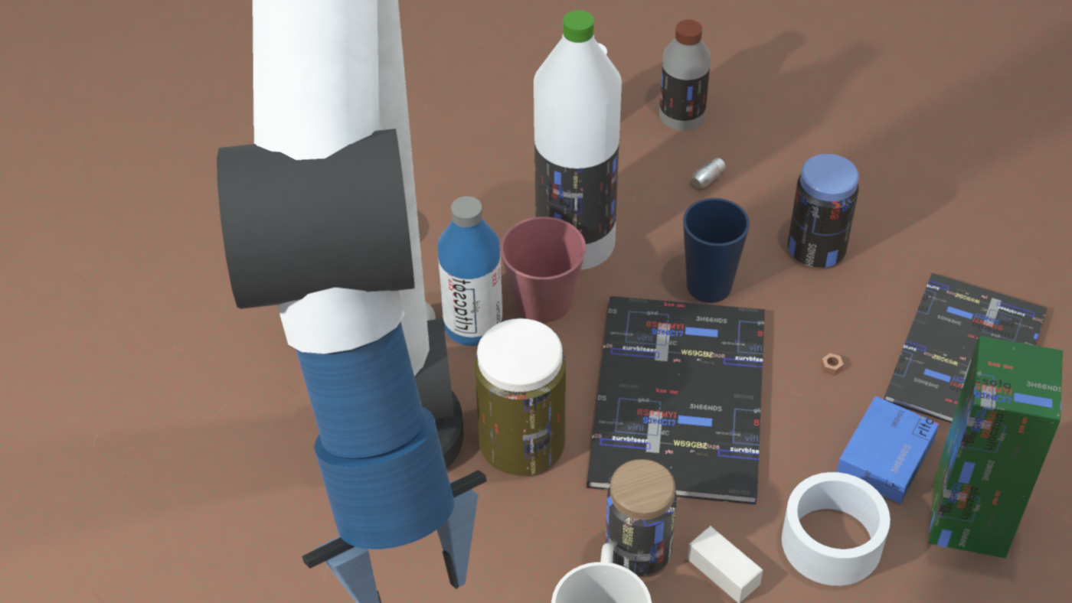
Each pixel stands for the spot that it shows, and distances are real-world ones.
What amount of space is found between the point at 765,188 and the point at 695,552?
51.2 centimetres

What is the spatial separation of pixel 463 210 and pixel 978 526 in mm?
570

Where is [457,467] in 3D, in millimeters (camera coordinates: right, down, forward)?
(-77, 163, 1580)

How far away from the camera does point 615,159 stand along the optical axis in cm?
165.8

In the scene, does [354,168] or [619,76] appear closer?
[354,168]

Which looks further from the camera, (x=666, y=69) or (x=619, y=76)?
(x=666, y=69)

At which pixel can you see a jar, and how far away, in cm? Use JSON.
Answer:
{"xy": [521, 396], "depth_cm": 147.3}

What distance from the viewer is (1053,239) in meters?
1.77

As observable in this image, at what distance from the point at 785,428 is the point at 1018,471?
0.877ft

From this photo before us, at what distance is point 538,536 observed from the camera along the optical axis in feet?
5.01

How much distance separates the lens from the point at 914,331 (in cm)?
167.6

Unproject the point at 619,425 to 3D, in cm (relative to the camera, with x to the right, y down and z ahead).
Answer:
(8.3, 12.3, 159.8)

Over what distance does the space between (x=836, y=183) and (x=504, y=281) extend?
14.53 inches

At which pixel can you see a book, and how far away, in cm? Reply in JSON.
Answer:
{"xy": [681, 396], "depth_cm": 162.1}

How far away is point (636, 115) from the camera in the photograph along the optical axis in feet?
6.28

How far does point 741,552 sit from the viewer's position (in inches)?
58.24

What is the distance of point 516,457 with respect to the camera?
5.065 feet

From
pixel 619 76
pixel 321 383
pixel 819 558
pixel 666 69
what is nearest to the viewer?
pixel 321 383

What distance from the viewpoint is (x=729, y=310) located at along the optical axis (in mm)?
1695
